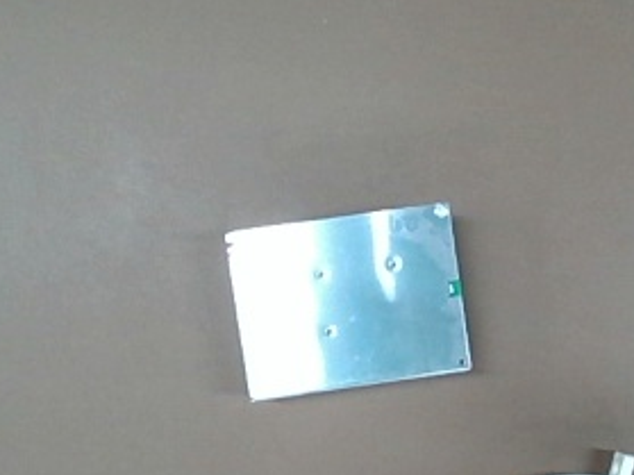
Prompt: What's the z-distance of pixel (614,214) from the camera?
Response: 544 millimetres.

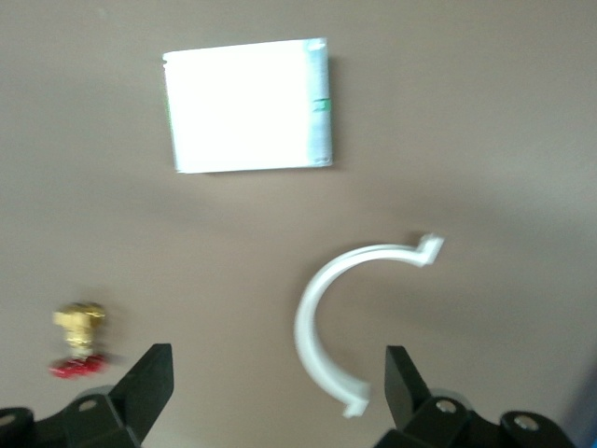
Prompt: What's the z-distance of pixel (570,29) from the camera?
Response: 287 millimetres.

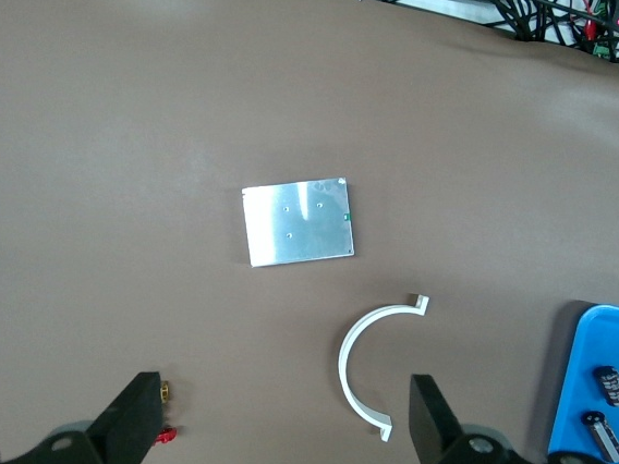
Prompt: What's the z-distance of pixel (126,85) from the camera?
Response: 558 millimetres.

